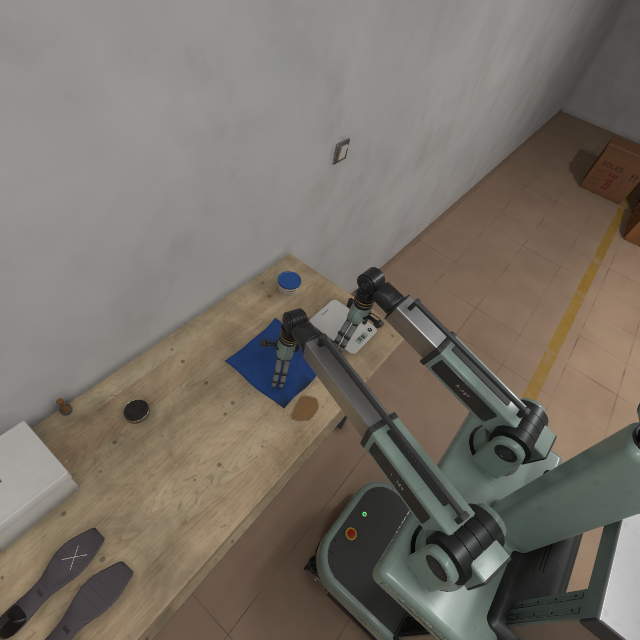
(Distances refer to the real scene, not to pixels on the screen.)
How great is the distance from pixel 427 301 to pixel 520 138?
10.024 ft

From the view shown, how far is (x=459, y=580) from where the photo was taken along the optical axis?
799 millimetres

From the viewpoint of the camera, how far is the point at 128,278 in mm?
1109

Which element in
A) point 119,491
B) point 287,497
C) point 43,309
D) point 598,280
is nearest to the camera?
point 43,309

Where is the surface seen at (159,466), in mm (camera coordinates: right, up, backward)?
(-450, -411, -1127)

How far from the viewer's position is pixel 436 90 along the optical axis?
2020 mm

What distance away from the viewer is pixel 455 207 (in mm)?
3804

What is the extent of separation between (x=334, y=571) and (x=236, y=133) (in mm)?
1571

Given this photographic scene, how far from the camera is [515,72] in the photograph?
9.683 feet

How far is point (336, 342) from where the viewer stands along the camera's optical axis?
49.35 inches

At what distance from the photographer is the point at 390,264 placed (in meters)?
3.137

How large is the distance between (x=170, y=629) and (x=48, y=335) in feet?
4.244

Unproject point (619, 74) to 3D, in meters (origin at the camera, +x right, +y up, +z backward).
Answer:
(3.962, 3.248, -5.319)

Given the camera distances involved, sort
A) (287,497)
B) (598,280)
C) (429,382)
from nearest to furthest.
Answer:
(287,497)
(429,382)
(598,280)

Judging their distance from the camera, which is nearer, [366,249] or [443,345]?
[443,345]

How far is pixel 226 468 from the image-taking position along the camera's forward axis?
45.34 inches

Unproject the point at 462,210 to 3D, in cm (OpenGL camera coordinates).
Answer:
(134.3, 103.2, -379.0)

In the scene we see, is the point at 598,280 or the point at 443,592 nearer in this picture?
the point at 443,592

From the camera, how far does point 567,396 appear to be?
8.482 ft

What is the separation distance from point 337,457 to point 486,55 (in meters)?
2.391

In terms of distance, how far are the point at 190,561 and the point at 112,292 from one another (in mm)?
722

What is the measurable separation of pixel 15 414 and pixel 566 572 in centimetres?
144.4

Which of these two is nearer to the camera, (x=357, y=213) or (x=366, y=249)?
(x=357, y=213)
